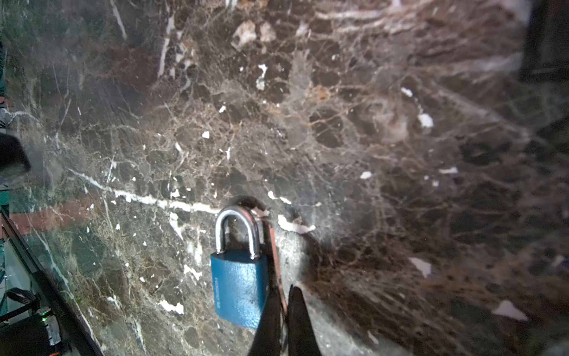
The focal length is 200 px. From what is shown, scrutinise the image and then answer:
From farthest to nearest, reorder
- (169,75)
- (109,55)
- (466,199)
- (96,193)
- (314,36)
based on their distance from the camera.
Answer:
(96,193) → (109,55) → (169,75) → (314,36) → (466,199)

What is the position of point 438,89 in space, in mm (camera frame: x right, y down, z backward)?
(59, -33, -75)

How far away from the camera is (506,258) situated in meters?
0.070

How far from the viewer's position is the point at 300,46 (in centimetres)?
9.7

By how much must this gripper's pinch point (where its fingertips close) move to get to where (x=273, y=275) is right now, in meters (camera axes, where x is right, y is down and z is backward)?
(-0.004, -0.001, -0.021)

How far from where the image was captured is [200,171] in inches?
5.37

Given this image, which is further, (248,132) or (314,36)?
(248,132)

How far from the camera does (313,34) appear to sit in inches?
3.70

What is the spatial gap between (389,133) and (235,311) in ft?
0.380

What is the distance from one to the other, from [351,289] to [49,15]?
1.289 feet

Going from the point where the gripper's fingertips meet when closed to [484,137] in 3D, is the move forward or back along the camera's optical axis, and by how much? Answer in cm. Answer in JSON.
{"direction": "back", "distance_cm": 2.4}

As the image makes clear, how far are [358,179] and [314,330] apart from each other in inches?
3.08

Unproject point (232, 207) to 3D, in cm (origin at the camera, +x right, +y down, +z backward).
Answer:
(-2.9, 1.3, -11.7)

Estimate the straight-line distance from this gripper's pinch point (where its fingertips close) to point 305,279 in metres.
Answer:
0.019

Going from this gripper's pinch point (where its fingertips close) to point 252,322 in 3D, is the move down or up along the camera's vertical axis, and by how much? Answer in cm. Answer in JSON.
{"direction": "down", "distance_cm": 2.0}

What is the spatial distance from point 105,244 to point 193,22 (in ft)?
0.726

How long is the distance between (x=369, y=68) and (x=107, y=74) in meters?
0.224

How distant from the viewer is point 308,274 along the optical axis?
0.347 feet

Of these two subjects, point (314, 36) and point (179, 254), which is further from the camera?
point (179, 254)

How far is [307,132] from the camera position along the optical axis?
10.0cm

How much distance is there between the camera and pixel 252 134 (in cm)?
11.4

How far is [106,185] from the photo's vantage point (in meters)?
0.199

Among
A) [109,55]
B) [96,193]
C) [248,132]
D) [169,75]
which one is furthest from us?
[96,193]

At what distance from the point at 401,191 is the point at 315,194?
0.122ft

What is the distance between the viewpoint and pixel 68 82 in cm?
21.9

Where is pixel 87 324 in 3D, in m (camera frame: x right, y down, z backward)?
(-0.247, 0.165, -0.252)

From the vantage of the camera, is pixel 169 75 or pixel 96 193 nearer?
pixel 169 75
